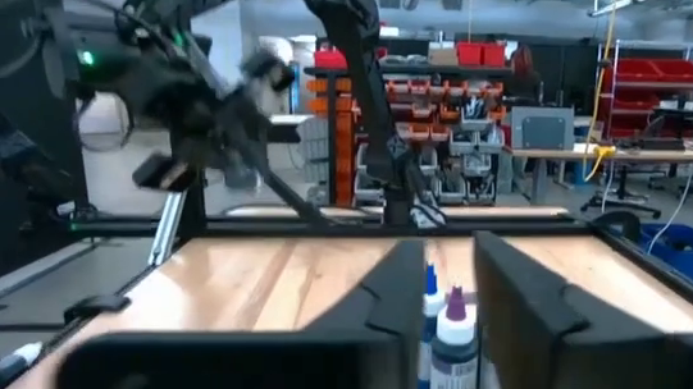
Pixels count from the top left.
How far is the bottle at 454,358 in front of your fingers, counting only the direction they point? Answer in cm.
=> The fingertips would come level with the bottle at 454,358 after a forward move of 13.5cm.
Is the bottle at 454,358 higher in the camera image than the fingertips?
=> No.
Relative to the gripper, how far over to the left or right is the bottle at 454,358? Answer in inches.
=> The left/right displacement of the bottle at 454,358 relative to the tool tip is 0.8in right.
